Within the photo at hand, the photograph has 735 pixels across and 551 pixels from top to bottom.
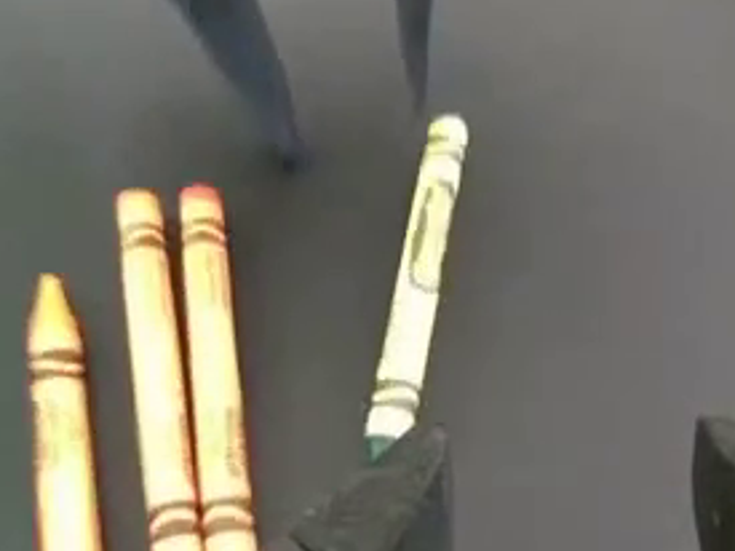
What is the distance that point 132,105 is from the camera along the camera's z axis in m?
0.216

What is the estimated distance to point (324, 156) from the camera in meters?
0.204

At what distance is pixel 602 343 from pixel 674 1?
0.108 meters

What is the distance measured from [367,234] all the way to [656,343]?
0.066m

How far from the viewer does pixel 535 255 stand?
18.7 centimetres

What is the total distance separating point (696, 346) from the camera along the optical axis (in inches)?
6.80

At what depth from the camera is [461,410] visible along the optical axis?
16.9 cm

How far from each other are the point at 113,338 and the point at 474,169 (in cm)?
8.6

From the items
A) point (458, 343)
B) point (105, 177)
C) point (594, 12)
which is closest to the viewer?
point (458, 343)

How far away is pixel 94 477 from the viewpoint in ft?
0.534

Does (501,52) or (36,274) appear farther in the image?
(501,52)

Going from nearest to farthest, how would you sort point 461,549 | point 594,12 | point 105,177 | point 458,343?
1. point 461,549
2. point 458,343
3. point 105,177
4. point 594,12

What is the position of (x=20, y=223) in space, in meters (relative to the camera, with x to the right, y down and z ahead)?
(-0.073, -0.011, 0.198)

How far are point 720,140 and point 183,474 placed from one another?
142mm

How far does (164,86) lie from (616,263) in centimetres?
11.5

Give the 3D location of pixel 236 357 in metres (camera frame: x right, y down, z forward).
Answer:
(-0.025, 0.016, 0.178)

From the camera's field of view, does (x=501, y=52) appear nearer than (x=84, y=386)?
No

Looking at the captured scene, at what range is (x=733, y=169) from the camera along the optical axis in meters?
0.196

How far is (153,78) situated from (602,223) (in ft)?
0.369

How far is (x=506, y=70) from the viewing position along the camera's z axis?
0.710 feet

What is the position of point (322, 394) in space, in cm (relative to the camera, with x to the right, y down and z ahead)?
(-0.8, 2.3, 17.2)

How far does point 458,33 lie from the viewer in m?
0.224

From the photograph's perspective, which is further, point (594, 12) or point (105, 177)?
point (594, 12)
